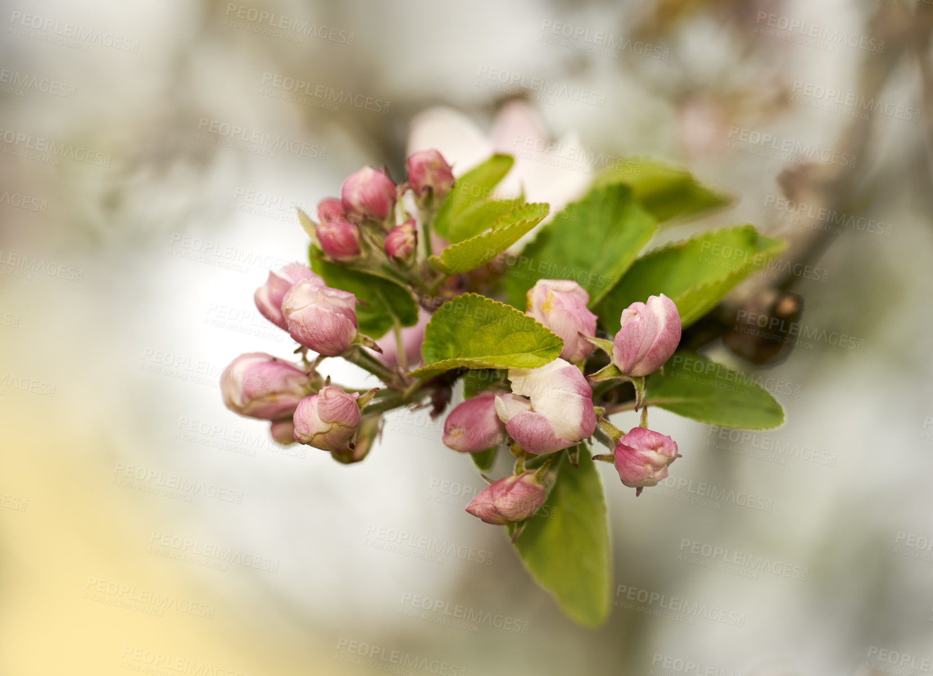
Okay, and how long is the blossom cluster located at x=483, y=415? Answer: 6.5 cm
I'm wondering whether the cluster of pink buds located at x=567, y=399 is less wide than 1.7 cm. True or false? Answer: false
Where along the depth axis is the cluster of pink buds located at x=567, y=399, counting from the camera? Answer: 11.0 cm
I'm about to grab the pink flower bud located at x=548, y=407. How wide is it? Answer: 1.3 cm
